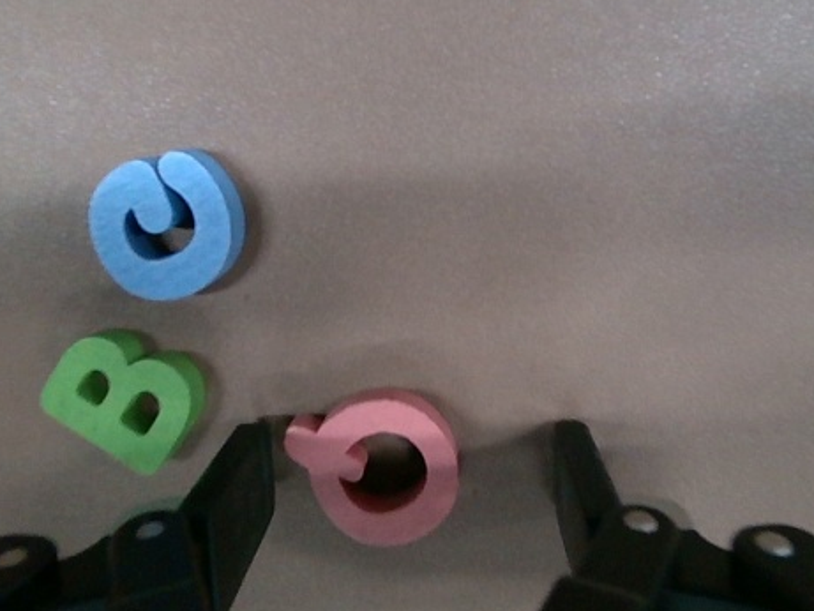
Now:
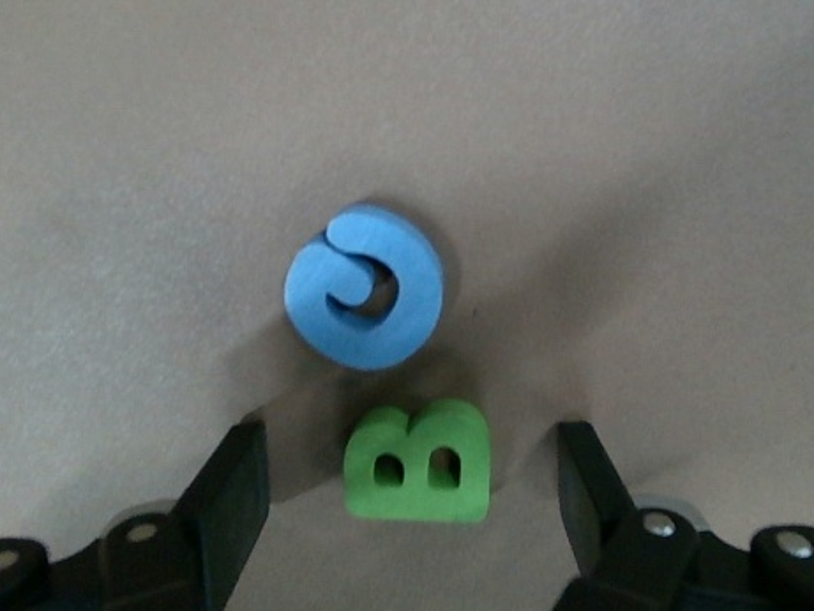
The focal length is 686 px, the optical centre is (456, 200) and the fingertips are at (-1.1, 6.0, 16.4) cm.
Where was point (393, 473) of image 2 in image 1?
[96, 391]
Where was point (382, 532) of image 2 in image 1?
[58, 436]
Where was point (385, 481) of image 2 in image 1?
[86, 394]
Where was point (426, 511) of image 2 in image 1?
[106, 440]
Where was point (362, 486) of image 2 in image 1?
[63, 388]
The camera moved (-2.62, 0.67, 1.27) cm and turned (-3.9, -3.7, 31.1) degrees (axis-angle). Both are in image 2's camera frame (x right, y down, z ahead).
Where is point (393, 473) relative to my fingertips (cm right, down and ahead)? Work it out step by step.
In image 1: (96, 391)
Lens distortion: small
With the camera's turn undone = (96, 391) rotated by (3.9, 3.7, -31.1) degrees = (286, 478)
Disparity in x = 286 - 393 = -107 px
Pixels from centre = 286 - 456 = -170 px
Depth = (focal length × move right - pixels from centre × move ahead) / disparity = (686 × (-2.62) - (-170) × 1.27) / (-107) = (-1797.32 - (-215.9)) / (-107) = -1581.42 / (-107) = 14.8 cm
Right of the camera = (x - centre x) × depth / focal length = (393 - 456) × 14.8 / 686 = -1.4 cm
Down from the camera = (y - centre y) × depth / focal length = (473 - 200) × 14.8 / 686 = 5.9 cm
Offset = (right, down, depth) - fingertips = (-1.4, 5.9, 14.8) - (-1.1, 6.0, 16.4) = (-0.3, -0.1, -1.6) cm
If I closed now, would that point be between the fingertips? yes
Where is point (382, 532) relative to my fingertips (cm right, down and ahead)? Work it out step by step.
In image 1: (58, 436)
Lens distortion: small
With the camera's turn undone = (58, 436) rotated by (3.9, 3.7, -31.1) degrees = (278, 531)
Disparity in x = 278 - 382 = -104 px
Pixels from centre = 278 - 456 = -178 px
Depth = (focal length × move right - pixels from centre × move ahead) / disparity = (686 × (-2.62) - (-178) × 1.27) / (-104) = (-1797.32 - (-226.06)) / (-104) = -1571.26 / (-104) = 15.1 cm
Right of the camera = (x - centre x) × depth / focal length = (382 - 456) × 15.1 / 686 = -1.6 cm
Down from the camera = (y - centre y) × depth / focal length = (532 - 200) × 15.1 / 686 = 7.3 cm
Offset = (right, down, depth) - fingertips = (-1.6, 7.3, 15.1) - (-1.1, 6.0, 16.4) = (-0.5, 1.3, -1.3) cm
If I closed now, would that point be between the fingertips? maybe
